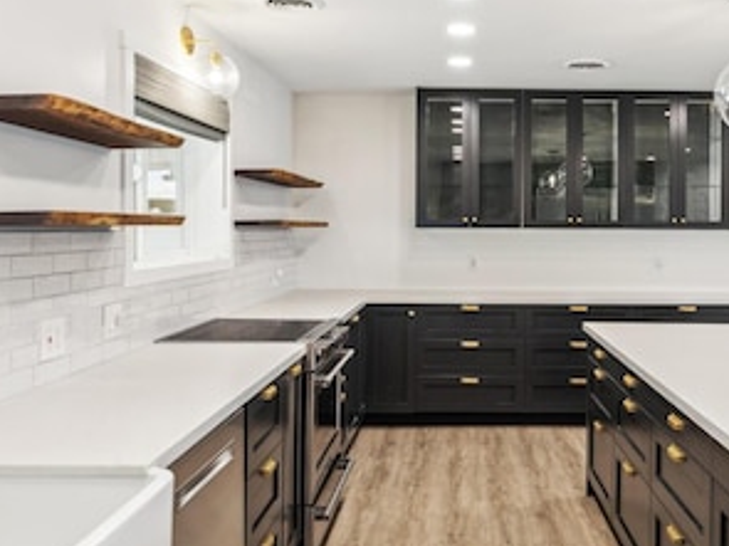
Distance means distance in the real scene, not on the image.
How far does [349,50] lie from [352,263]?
1.96 meters

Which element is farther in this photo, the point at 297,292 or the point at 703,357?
the point at 297,292

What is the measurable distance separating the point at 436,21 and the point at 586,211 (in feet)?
7.15

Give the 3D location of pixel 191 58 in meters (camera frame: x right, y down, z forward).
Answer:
(-0.79, -1.03, 3.45)

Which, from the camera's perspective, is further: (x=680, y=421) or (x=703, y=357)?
(x=703, y=357)

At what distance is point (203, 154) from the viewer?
153 inches

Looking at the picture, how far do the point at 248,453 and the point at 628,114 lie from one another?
3.92 metres

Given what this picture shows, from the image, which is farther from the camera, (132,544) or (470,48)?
(470,48)

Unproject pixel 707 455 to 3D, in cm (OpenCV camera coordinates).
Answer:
(92, 48, 181)

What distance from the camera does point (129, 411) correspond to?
6.45ft

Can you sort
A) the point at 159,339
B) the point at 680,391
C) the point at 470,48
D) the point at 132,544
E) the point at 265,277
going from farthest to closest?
the point at 265,277
the point at 470,48
the point at 159,339
the point at 680,391
the point at 132,544

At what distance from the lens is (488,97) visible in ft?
16.7

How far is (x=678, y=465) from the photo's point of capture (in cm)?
208

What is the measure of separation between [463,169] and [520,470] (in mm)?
2189

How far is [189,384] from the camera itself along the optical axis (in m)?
2.26

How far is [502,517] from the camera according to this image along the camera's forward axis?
11.1ft

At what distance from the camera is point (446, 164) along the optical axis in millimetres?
5189

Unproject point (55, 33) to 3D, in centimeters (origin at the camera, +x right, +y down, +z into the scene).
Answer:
(-96, -77, 237)

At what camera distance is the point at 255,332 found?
10.8 ft

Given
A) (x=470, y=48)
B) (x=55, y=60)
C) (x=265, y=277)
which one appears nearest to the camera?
(x=55, y=60)

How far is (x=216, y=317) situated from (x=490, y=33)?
2.06m

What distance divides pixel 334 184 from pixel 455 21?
7.75 ft

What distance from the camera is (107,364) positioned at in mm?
2667
